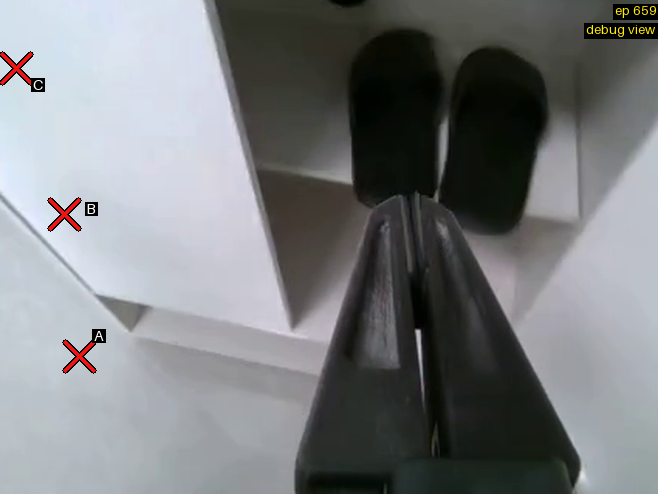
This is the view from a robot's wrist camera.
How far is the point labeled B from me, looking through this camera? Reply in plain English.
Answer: Approximately 581 mm.
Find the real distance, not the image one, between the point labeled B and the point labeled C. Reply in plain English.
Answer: That's roughly 214 mm.
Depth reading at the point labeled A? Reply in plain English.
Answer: The camera is 746 mm from the point labeled A.
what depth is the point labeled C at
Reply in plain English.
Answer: The depth is 399 mm.
